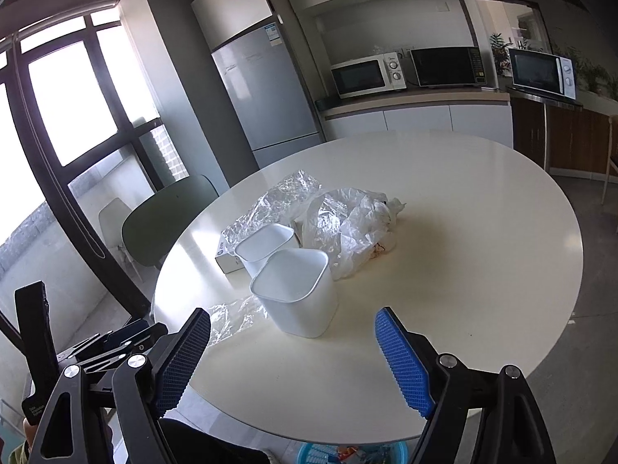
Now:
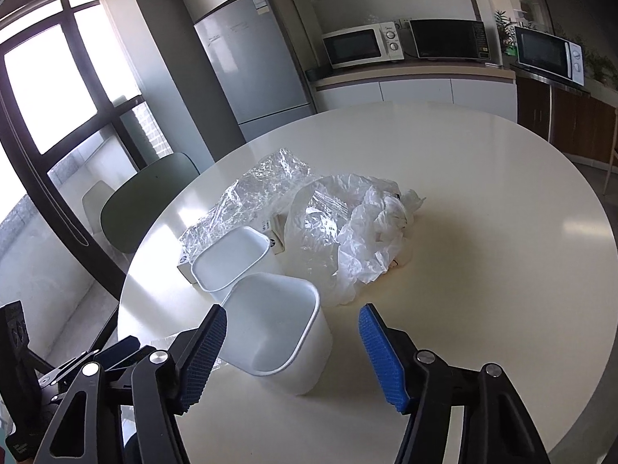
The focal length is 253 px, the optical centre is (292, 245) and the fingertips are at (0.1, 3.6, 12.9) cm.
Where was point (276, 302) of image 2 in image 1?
[298, 264]
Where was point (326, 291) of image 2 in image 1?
[333, 267]
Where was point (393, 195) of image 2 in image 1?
[381, 202]
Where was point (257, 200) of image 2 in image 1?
[282, 206]
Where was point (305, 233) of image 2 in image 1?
[317, 229]
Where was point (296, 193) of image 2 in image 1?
[311, 202]
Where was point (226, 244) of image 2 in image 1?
[259, 235]
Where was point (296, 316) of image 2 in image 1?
[312, 270]
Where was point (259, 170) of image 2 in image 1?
[283, 185]
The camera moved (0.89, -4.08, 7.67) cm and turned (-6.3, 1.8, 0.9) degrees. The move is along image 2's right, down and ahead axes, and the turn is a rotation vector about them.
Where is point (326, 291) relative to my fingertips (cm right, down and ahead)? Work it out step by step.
Match in image 1: (333, 267)
Lens distortion: small
Corrected for the turn = (333, 267) rotated by (6.3, -1.8, -0.9) degrees = (325, 239)
Disparity in y = 239 - 291 = -52 px
Pixels from centre = 239 - 245 = -6 px
Depth = (focal length * move down - pixels from centre * move ahead) / disparity = (253 * (-4.08) - (-6) * 7.67) / (-52) = (-1032.24 - (-46.02)) / (-52) = -986.22 / (-52) = 19.0 cm
Right of the camera = (x - centre x) * depth / focal length = (326 - 292) * 19.0 / 253 = 2.6 cm
Down from the camera = (y - centre y) * depth / focal length = (291 - 245) * 19.0 / 253 = 3.5 cm
Offset = (right, down, depth) - fingertips = (2.6, 3.5, 19.0) - (0.1, 3.6, 12.9) = (2.5, -0.1, 6.1) cm
Is that point where the fingertips would close? no
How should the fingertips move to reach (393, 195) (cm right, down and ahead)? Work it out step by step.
Match in image 1: (381, 202)
Lens distortion: small
Corrected for the turn = (381, 202) rotated by (6.3, -1.8, -0.9) degrees = (373, 172)
Disparity in y = 172 - 195 = -23 px
Pixels from centre = 172 - 245 = -73 px
Depth = (focal length * move down - pixels from centre * move ahead) / disparity = (253 * (-4.08) - (-73) * 7.67) / (-23) = (-1032.24 - (-559.91)) / (-23) = -472.33 / (-23) = 20.5 cm
Right of the camera ≈ 8.8 cm
Down from the camera ≈ -4.3 cm
Offset = (right, down, depth) - fingertips = (8.8, -4.3, 20.5) - (0.1, 3.6, 12.9) = (8.7, -7.9, 7.6) cm
Is that point where the fingertips would close? no
